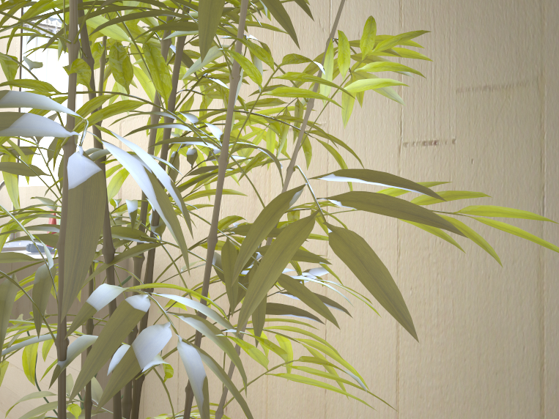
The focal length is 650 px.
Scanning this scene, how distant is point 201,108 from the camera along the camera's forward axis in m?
0.88

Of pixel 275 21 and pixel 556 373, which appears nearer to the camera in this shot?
pixel 556 373

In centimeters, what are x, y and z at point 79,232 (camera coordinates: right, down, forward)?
(-11, 1, 35)

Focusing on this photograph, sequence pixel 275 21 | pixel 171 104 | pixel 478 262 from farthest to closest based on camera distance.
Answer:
1. pixel 275 21
2. pixel 478 262
3. pixel 171 104

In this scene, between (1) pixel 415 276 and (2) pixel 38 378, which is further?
(2) pixel 38 378

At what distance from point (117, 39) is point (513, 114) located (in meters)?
0.57

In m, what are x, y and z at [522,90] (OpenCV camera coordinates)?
(0.36, -0.17, 0.94)

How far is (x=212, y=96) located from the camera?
87 cm

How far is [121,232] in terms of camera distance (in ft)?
2.46

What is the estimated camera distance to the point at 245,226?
27.2 inches

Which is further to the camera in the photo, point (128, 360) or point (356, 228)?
point (356, 228)

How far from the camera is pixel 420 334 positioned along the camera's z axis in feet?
3.55

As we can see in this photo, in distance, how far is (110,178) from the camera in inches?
79.1

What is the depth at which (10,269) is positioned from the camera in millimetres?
1701

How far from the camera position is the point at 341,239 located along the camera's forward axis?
48cm

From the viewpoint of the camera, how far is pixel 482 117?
3.24 ft

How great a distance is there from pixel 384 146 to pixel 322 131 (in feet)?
1.30

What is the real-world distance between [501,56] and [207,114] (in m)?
0.46

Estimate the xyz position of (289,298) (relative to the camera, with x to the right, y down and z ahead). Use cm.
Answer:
(2, 18, 134)

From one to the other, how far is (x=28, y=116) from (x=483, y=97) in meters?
0.77

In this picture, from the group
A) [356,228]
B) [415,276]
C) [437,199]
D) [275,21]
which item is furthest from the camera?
[275,21]

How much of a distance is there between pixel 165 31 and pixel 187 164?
0.89 meters

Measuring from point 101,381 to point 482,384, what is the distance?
121 cm
